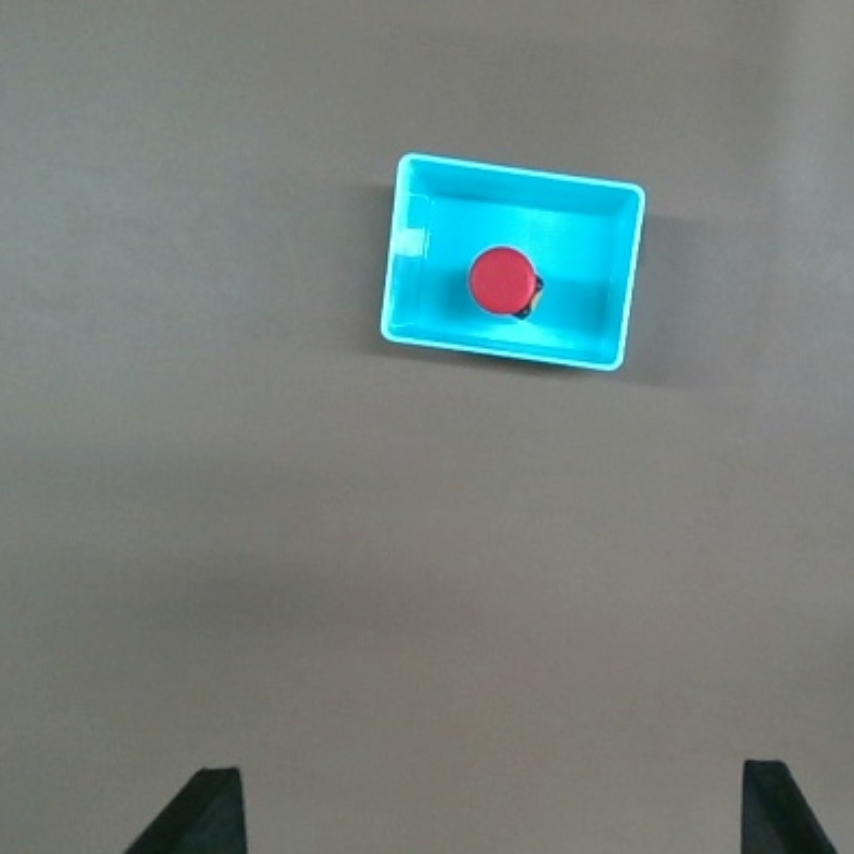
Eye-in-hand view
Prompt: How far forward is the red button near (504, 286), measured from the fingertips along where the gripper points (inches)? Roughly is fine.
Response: 13 inches.

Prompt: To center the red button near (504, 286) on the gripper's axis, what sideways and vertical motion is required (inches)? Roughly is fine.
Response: 1 inch to the left / 5 inches up.

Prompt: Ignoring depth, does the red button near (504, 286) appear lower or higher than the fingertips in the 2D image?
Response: The red button near (504, 286) is higher in the 2D image.

